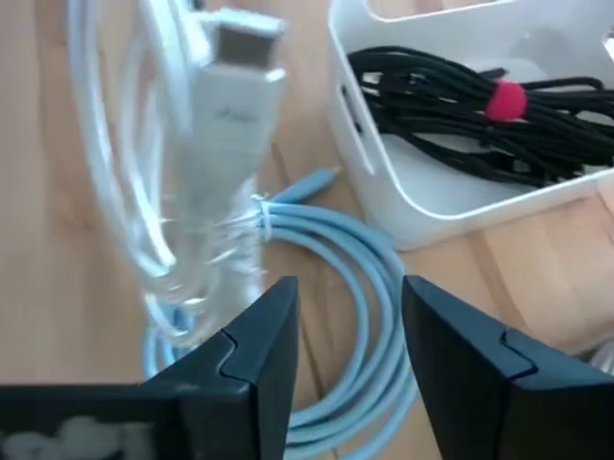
What's the additional depth of the surface at (540, 77) compared with the surface at (81, 205)? Report lengths in millimetres.
Answer: 53 millimeters behind.
What's the additional depth of the surface at (488, 67) compared with the surface at (256, 436)? Report lengths in millimetres.
Answer: 248 millimeters behind.
What's the additional depth of the surface at (108, 262) compared with the surface at (495, 375)? Report lengths in millimetres.
Answer: 178 millimeters behind.
How far does the camera sit from the surface at (461, 253)? Report lengths in millimetres.
Answer: I'd say 261 millimeters.
Give me the direct distance from the surface at (108, 262) to the surface at (81, 205). Report lengths in millimetres.
Answer: About 42 millimeters, straight-line.
